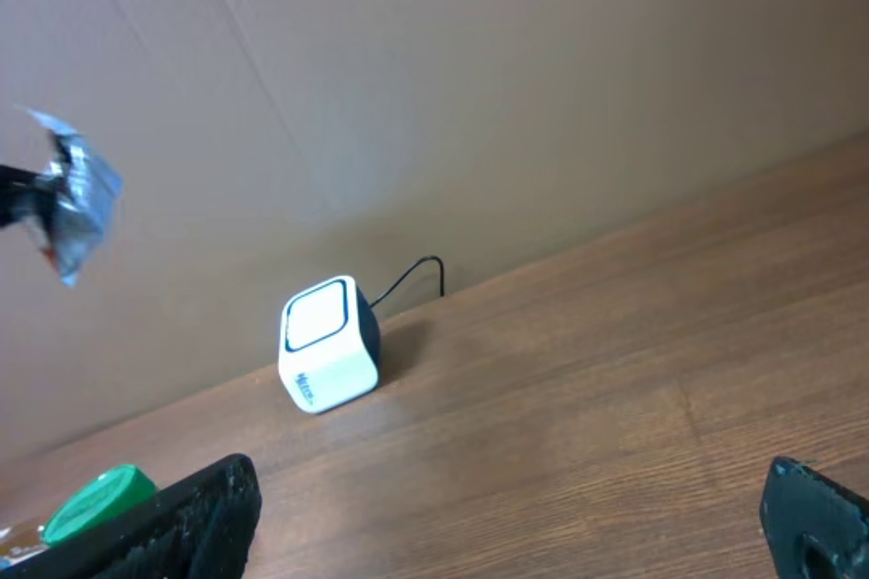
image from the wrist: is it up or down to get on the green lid Down
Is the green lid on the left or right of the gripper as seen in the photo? Left
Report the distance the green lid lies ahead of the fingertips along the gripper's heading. ~20.4 centimeters
